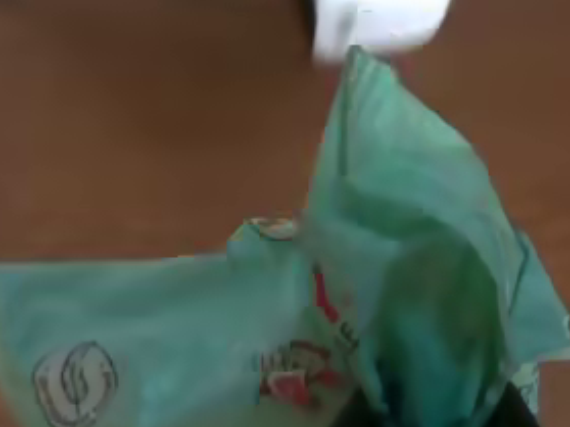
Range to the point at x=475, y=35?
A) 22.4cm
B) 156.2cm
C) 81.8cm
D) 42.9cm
D
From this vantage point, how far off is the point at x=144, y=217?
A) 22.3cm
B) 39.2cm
B
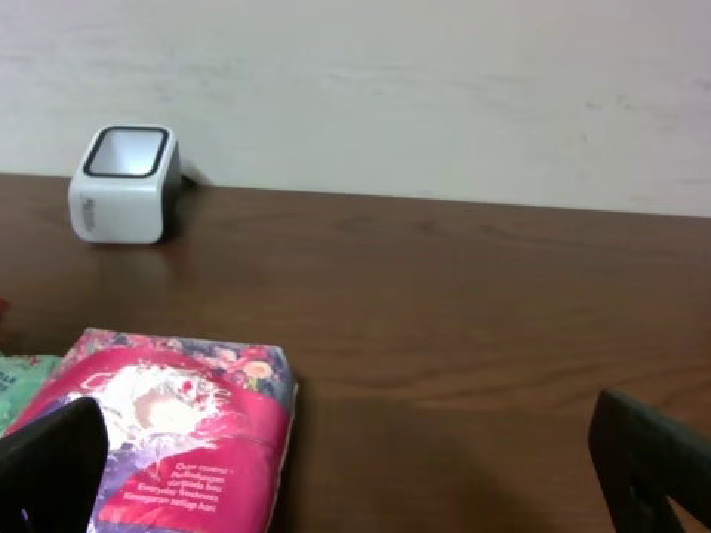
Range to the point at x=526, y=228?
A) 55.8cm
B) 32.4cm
A
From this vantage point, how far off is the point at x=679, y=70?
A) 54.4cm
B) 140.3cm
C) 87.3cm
A
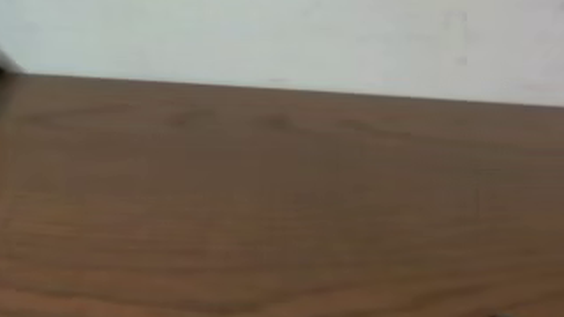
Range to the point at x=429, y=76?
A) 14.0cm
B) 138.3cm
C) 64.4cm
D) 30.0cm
C
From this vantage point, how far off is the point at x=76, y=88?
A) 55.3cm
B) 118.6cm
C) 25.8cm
A
